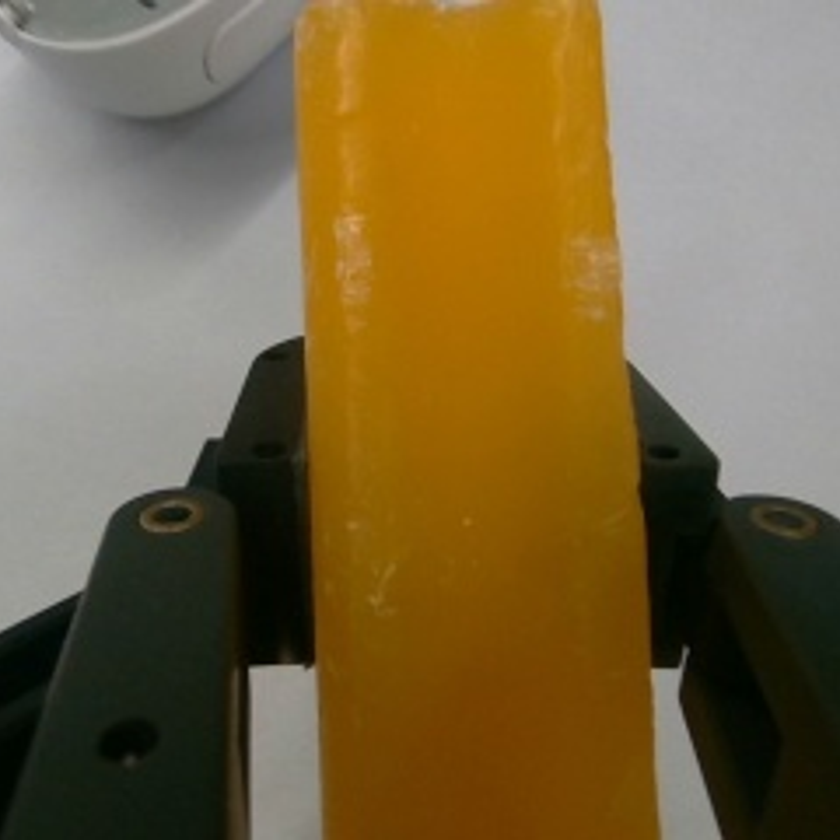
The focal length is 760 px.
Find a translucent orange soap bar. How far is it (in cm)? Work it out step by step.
Position in the image: (481, 596)
Endpoints: (310, 427), (628, 412)
Apparent size = √((628 − 310)² + (427 − 412)²) = 318 px
Actual size ≈ 3.3 cm
Depth = focal length × actual size / apparent size = 760 × 3.3 / 318 = 7.9 cm
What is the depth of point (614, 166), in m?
0.224
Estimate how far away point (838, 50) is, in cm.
23.4
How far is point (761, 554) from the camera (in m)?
0.070
